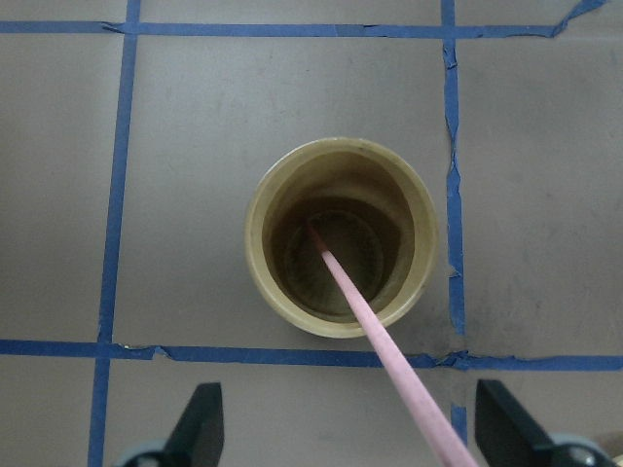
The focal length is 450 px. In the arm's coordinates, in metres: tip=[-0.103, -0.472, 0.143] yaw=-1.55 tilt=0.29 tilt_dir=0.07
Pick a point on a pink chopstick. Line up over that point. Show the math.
Pink chopstick: at (442, 438)
Going straight down, the gripper lands at: (336, 362)
Offset right in the picture ≈ 0.022 m
Offset up in the picture ≈ -0.003 m
Picture right, in the arm's axes = (cos(yaw), sin(yaw)) = (cos(-1.55), sin(-1.55)) = (0.021, -1.000)
Picture up, in the arm's axes = (-sin(yaw), cos(yaw)) = (1.000, 0.021)
Move = offset right · picture right + offset up · picture up = 0.022 · (0.021, -1.000) + (-0.003) · (1.000, 0.021) = (-0.003, -0.022) m
Goal = tip + move = (-0.103, -0.472) + (-0.003, -0.022) = (-0.106, -0.494) m
Distance to move = √((-0.003)² + (-0.022)²) = 0.022 m
Already lined up (within 0.02 m)? 0.022 ≥ 0.02, so no
